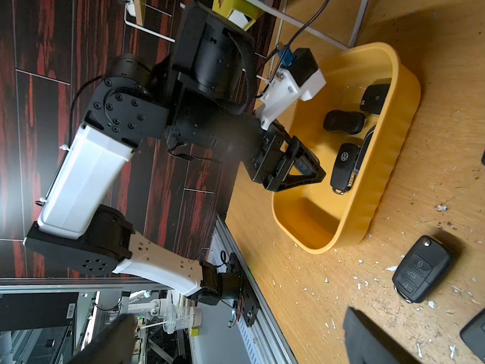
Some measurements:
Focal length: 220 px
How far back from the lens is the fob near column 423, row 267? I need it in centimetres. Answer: 22 cm
